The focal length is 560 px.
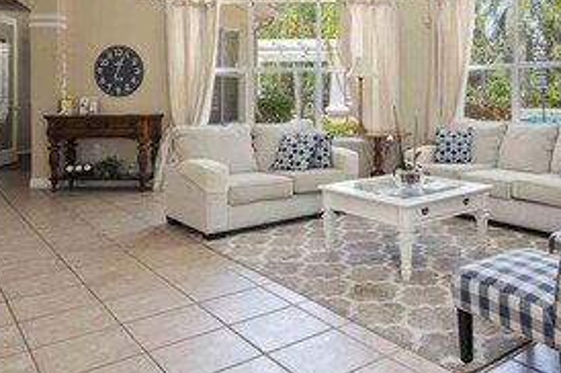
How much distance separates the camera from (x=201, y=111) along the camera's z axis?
692 centimetres

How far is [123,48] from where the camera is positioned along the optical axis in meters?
7.16

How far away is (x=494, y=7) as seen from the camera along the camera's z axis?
5582 millimetres

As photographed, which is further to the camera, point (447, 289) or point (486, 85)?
point (486, 85)

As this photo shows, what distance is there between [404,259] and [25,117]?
8014 millimetres

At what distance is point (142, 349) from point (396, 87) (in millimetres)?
4302

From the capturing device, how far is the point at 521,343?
8.77 ft

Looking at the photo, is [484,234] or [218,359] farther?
[484,234]

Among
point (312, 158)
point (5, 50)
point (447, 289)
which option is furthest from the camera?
point (5, 50)

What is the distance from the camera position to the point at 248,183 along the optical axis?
4.85 meters

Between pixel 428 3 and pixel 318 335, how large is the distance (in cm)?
455

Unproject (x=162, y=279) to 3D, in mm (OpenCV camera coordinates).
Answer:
(-686, 545, 3930)

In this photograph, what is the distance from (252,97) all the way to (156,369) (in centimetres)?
469

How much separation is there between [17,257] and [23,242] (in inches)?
15.9

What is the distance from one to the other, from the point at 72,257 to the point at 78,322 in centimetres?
127

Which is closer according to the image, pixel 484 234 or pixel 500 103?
pixel 484 234

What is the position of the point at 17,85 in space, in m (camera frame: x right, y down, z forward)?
(-3.96, -1.68, 9.59)

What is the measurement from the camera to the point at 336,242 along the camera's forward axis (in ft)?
14.6

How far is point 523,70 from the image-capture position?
5367mm

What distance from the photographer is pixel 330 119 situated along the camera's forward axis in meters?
6.83

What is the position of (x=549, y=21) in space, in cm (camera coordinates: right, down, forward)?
(268, -162, 500)

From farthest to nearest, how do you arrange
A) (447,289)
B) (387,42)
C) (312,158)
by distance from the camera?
(387,42) > (312,158) > (447,289)

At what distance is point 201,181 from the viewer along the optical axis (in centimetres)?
471
